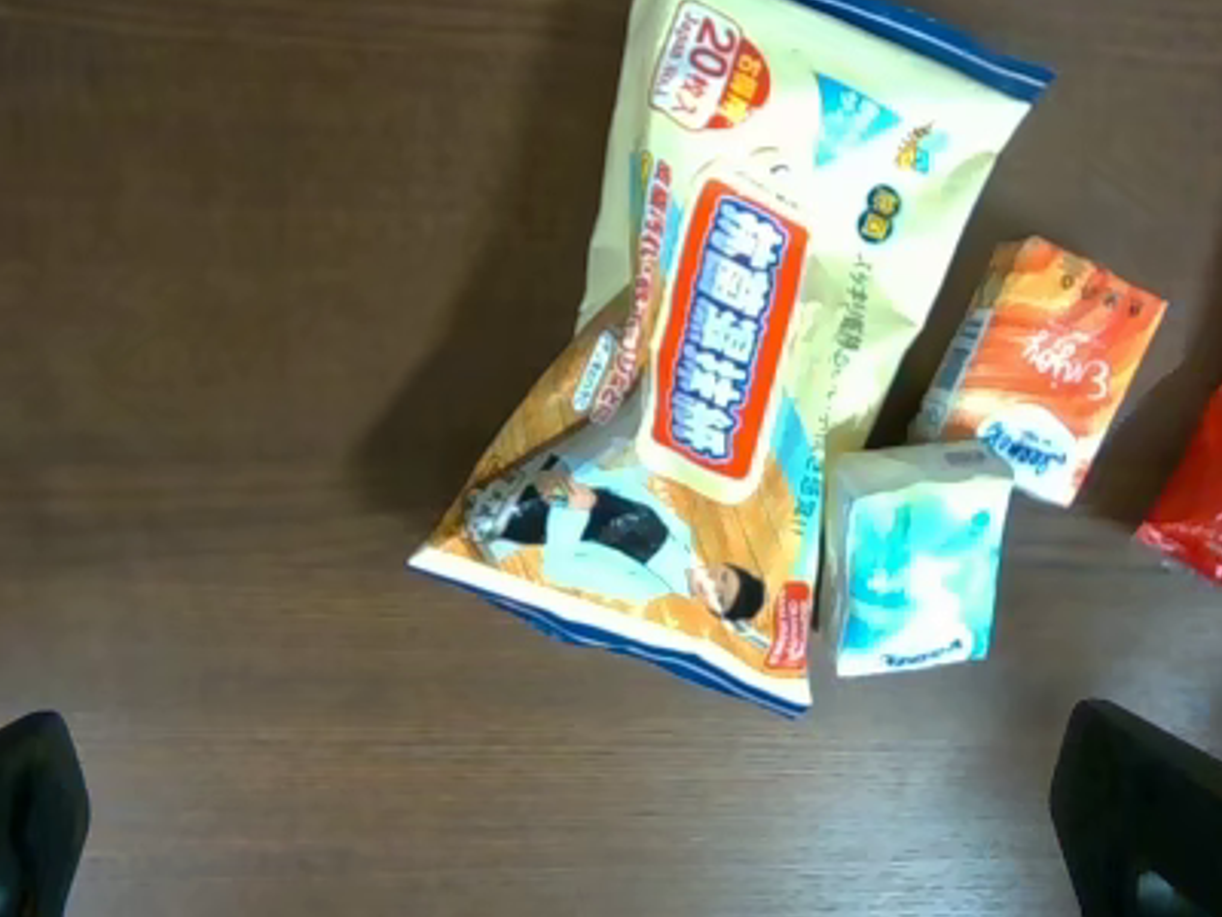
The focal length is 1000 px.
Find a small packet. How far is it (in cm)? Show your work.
Position in the image: (1046, 353)
Edge pixels: (996, 454), (1090, 262)
Apparent span = √((1090 − 996)² + (454 − 262)²) = 214 px
True span ≈ 6.9 cm
Distance from the camera = focal length × true span ÷ apparent span = 1000 × 6.9 ÷ 214 = 32.2 cm
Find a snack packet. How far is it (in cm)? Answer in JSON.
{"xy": [814, 114], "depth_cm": 30.3}
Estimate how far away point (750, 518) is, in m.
0.30
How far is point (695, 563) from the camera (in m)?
0.29
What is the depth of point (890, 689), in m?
0.35
